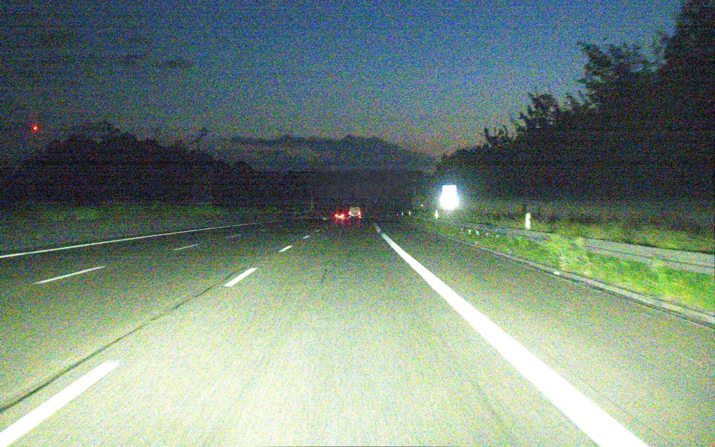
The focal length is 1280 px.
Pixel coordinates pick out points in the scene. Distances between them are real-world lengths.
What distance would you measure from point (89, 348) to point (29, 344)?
0.73 m

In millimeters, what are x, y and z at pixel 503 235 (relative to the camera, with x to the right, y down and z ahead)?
(5553, 630, 47835)

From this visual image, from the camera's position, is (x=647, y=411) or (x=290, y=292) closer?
(x=647, y=411)

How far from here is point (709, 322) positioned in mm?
17084

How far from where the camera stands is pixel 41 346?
13.2m

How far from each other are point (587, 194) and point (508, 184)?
83.5ft

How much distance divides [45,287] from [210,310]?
5304 mm

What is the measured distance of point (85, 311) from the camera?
17346mm

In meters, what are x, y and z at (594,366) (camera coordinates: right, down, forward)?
(2.30, 1.40, 12.25)

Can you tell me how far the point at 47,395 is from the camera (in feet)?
32.3

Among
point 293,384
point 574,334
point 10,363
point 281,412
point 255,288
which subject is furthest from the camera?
point 255,288

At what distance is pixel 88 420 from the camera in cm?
883

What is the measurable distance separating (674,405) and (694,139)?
70.5 ft

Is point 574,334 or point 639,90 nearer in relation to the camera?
point 574,334

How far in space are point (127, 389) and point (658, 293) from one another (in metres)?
12.7

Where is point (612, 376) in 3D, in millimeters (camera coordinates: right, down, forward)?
(2314, 1410, 11483)

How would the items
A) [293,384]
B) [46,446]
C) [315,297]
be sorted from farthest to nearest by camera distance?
[315,297], [293,384], [46,446]

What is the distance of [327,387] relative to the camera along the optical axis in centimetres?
1048

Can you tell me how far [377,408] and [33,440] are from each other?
261 cm

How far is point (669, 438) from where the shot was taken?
332 inches

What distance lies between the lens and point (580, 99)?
56710 mm

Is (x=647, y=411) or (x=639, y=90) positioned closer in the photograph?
(x=647, y=411)

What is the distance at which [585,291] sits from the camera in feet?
74.7
